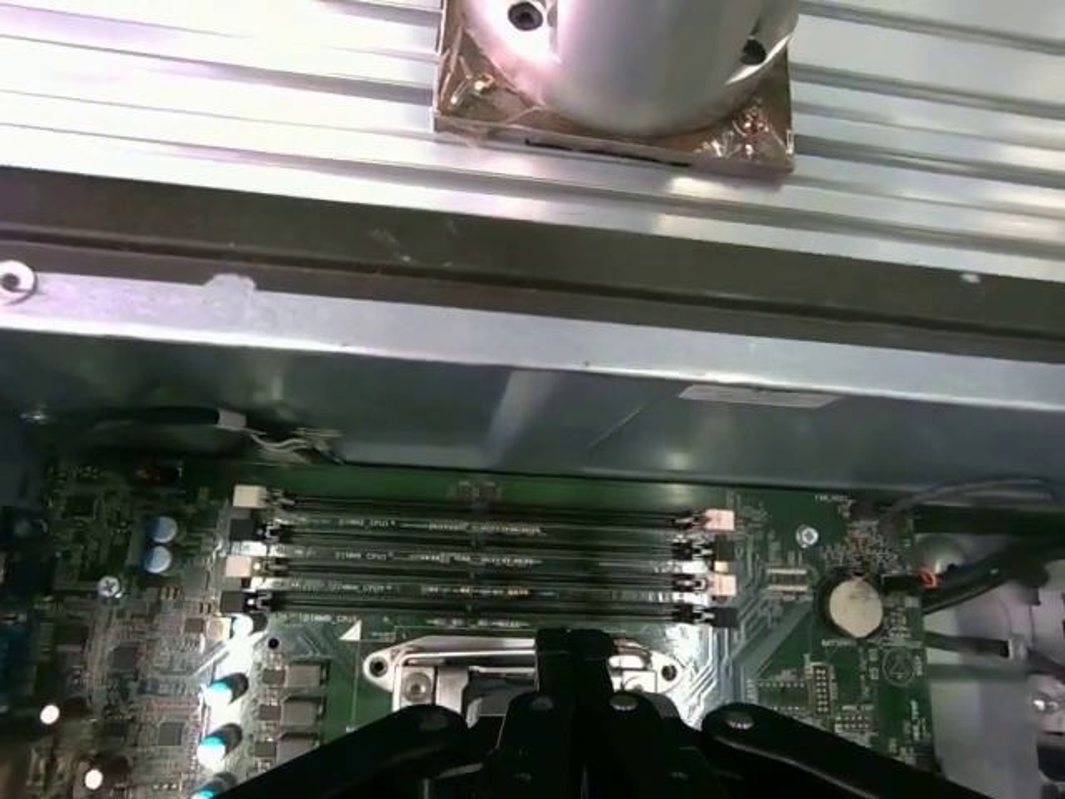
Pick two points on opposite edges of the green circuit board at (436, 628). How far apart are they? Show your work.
Physical size ≈ 29.1 cm
Edge pixels: (35, 628), (922, 628)
Size in the image = 922 - 35 = 887 px
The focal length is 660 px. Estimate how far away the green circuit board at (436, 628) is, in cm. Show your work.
Distance = focal length * physical size / size in the image = 660 * 29.1 / 887 = 21.7 cm
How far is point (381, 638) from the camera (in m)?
0.207
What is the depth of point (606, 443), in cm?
17.5
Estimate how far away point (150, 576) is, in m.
0.202
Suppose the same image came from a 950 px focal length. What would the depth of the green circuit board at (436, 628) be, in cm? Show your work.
Distance = focal length * physical size / size in the image = 950 * 29.1 / 887 = 31.2 cm
